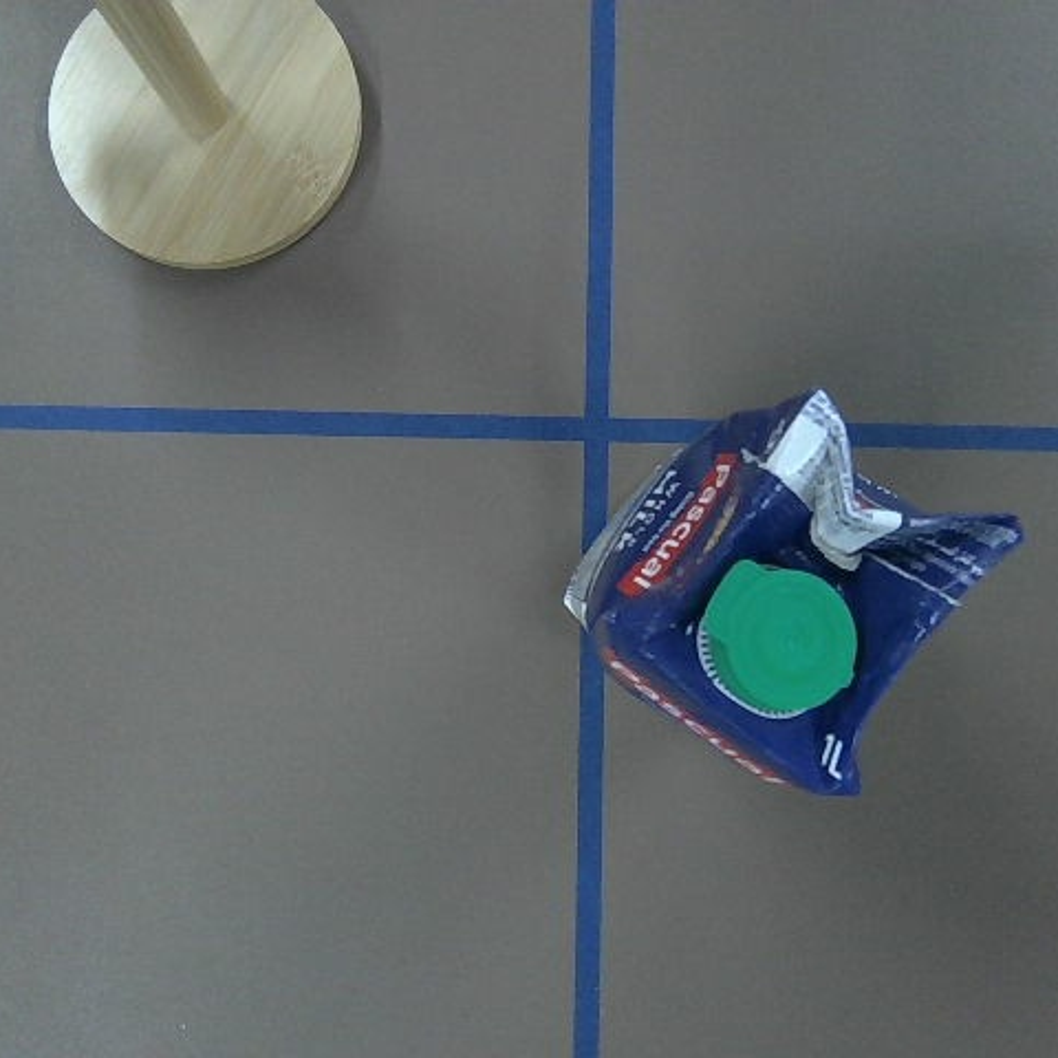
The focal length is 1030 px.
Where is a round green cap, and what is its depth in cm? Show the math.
Position in the image: (781, 629)
Edge pixels: (704, 626), (853, 656)
Apparent size = sqrt((853 - 704)^2 + (656 - 626)^2) = 152 px
Real size ≈ 3.4 cm
Depth = focal length * real size / apparent size = 1030 * 3.4 / 152 = 23.0 cm
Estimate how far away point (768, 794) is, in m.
0.41
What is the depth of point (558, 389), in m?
0.42
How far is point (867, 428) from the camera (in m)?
0.42
